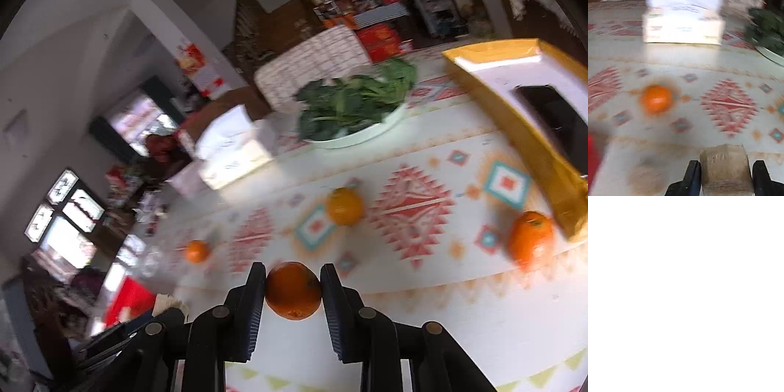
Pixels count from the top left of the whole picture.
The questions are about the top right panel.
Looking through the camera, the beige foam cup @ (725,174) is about 10.6 cm away.
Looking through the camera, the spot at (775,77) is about 29.7 cm away.
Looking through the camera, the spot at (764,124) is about 22.2 cm away.
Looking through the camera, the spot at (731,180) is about 10.3 cm away.
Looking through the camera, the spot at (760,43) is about 32.9 cm away.
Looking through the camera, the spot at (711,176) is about 10.8 cm away.
